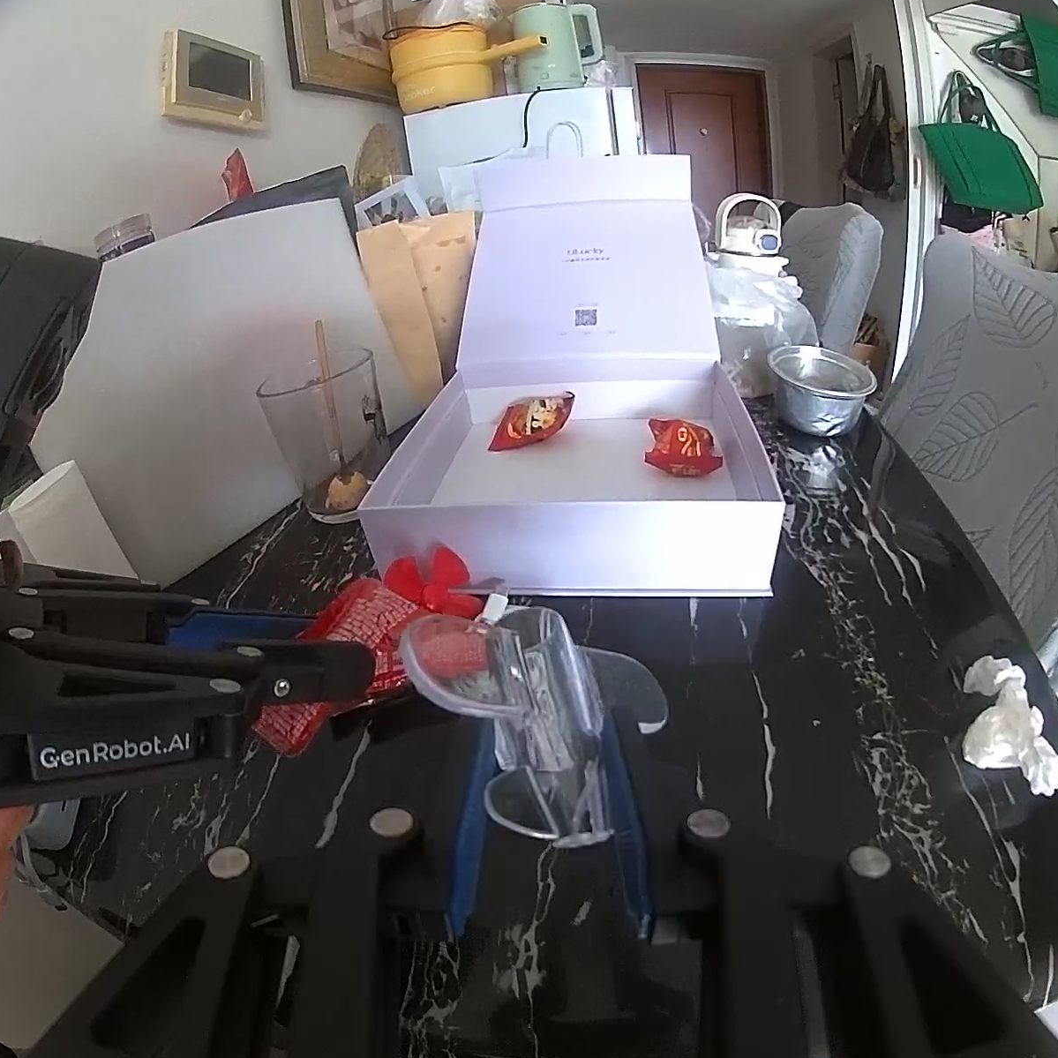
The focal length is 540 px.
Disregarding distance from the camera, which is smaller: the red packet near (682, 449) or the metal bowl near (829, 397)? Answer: the red packet
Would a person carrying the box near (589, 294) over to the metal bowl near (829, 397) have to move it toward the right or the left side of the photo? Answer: right
